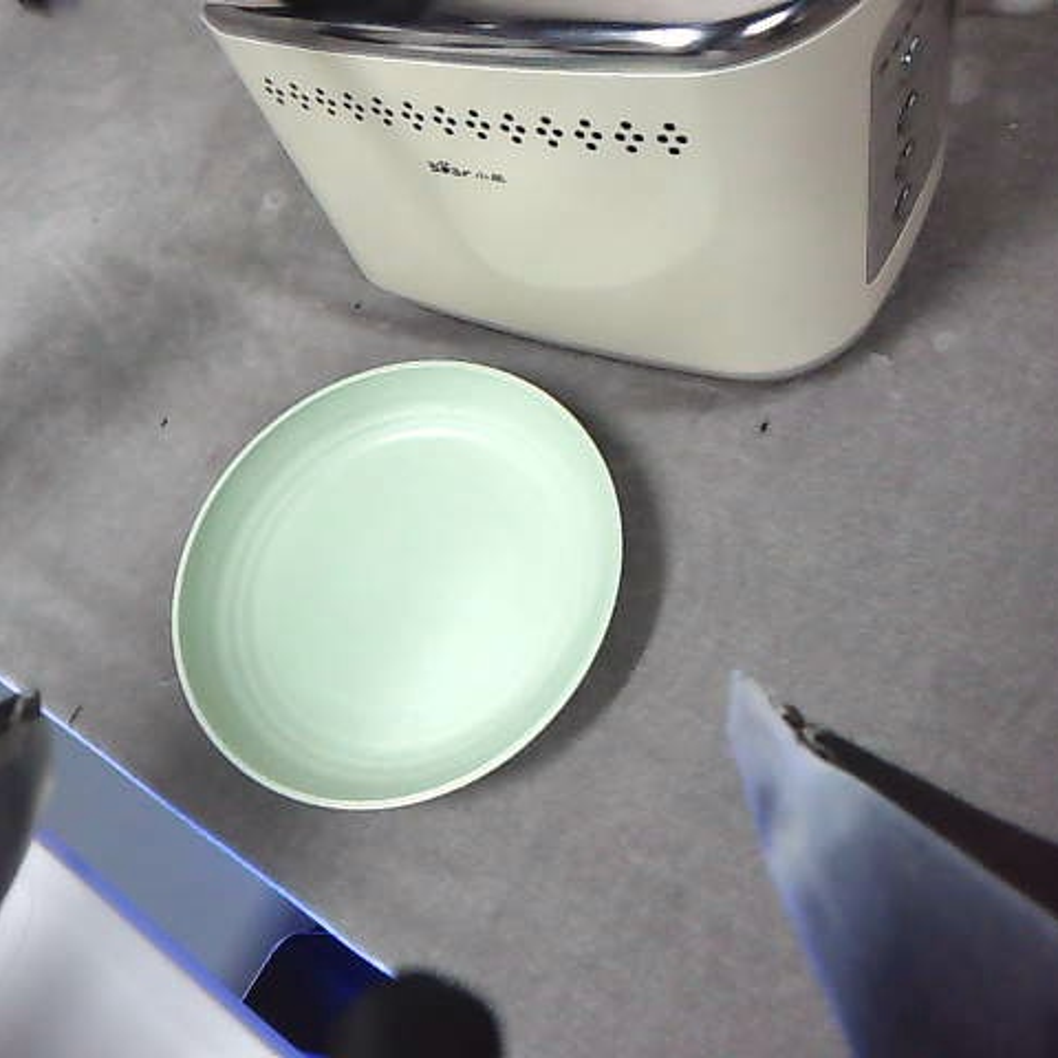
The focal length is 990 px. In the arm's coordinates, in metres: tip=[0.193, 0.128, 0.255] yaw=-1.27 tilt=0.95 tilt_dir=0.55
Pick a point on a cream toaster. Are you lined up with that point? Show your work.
Cream toaster: at (684, 186)
Where the gripper would land if it went straight down: (633, 964)
Offset right in the picture ≈ 0.056 m
Offset up in the picture ≈ 0.204 m
Picture right, in the arm's axes = (cos(yaw), sin(yaw)) = (cos(-1.27), sin(-1.27)) = (0.296, -0.955)
Picture up, in the arm's axes = (-sin(yaw), cos(yaw)) = (0.955, 0.296)
Move = offset right · picture right + offset up · picture up = 0.056 · (0.296, -0.955) + 0.204 · (0.955, 0.296) = (0.211, 0.007) m
Goal = tip + move = (0.193, 0.128) + (0.211, 0.007) = (0.404, 0.135) m
Length of the move = √(0.211² + 0.007²) = 0.211 m
Lined up (within 0.02 m)? 0.211 ≥ 0.02, so no
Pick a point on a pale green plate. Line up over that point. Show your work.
Pale green plate: at (395, 594)
Where the gripper would land if it went straight down: (633, 964)
Offset right in the picture ≈ -0.083 m
Offset up in the picture ≈ 0.147 m
Picture right, in the arm's axes = (cos(yaw), sin(yaw)) = (cos(-1.27), sin(-1.27)) = (0.296, -0.955)
Picture up, in the arm's axes = (-sin(yaw), cos(yaw)) = (0.955, 0.296)
Move = offset right · picture right + offset up · picture up = -0.083 · (0.296, -0.955) + 0.147 · (0.955, 0.296) = (0.116, 0.123) m
Goal = tip + move = (0.193, 0.128) + (0.116, 0.123) = (0.309, 0.251) m
Length of the move = √(0.116² + 0.123²) = 0.169 m
Lined up before moving (within 0.02 m)? 0.169 ≥ 0.02, so no
